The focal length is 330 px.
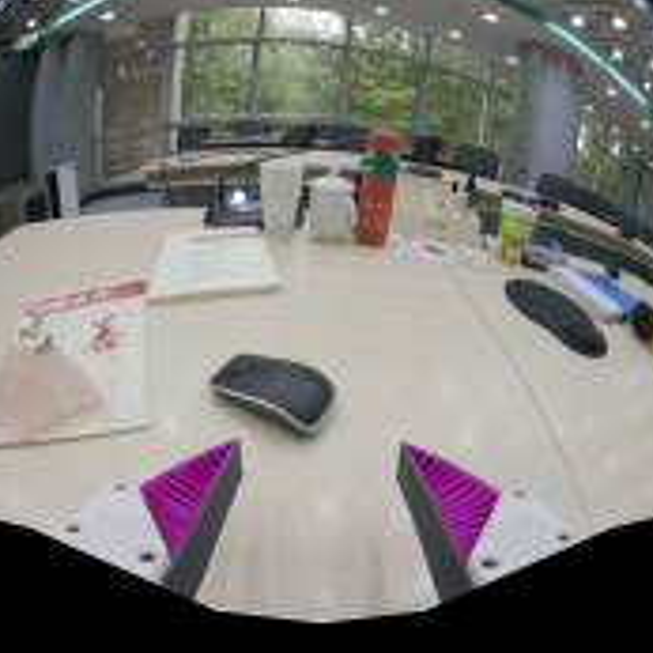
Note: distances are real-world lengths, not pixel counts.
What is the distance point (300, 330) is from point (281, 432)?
0.144 m

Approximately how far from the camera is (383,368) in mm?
334

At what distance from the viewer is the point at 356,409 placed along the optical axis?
11.23 inches

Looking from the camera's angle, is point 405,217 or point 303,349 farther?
point 405,217

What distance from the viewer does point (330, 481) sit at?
8.81 inches

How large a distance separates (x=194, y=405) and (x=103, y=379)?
10.6 cm

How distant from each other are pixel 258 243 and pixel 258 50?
528.5 cm

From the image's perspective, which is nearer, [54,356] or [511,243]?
[54,356]

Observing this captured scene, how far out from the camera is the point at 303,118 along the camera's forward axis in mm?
4508

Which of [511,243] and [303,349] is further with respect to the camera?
[511,243]

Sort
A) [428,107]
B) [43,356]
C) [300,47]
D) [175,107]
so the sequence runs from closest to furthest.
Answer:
1. [43,356]
2. [300,47]
3. [175,107]
4. [428,107]

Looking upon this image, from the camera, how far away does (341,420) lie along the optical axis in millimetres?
273

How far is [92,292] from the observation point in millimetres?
397

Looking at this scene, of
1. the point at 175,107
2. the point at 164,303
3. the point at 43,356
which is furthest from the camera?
the point at 175,107

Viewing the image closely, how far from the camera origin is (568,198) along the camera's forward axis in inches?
115.69

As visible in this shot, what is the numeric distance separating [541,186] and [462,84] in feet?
9.452

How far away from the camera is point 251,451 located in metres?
0.239

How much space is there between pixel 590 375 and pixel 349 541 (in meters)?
0.398

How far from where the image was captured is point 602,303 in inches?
19.58

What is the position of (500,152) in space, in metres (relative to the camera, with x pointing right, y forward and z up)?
(3.313, 4.987, 3.282)

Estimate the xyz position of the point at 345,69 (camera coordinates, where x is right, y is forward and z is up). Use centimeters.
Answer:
(31.9, 405.0, 406.8)

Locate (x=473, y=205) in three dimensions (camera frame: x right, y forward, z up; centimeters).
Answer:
(36.2, 71.6, 29.5)

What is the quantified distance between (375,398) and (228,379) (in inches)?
5.25
